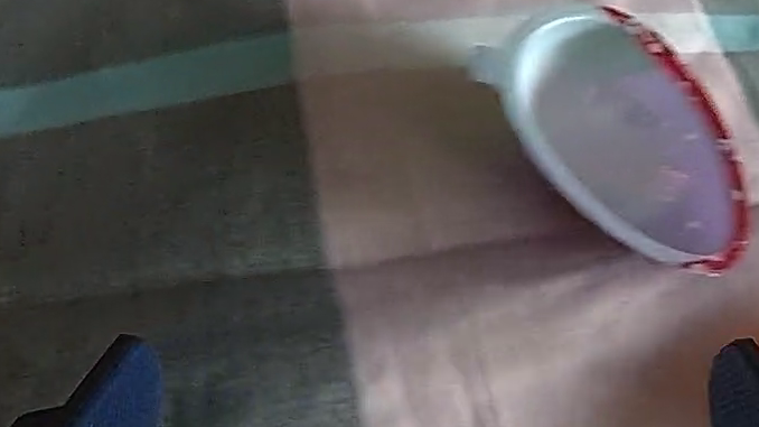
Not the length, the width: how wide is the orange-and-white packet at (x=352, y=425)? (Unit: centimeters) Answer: I don't see an orange-and-white packet.
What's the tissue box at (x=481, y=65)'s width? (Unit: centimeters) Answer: The camera can't see the tissue box from here.
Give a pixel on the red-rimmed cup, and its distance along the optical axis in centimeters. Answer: (x=625, y=142), 16.9 cm
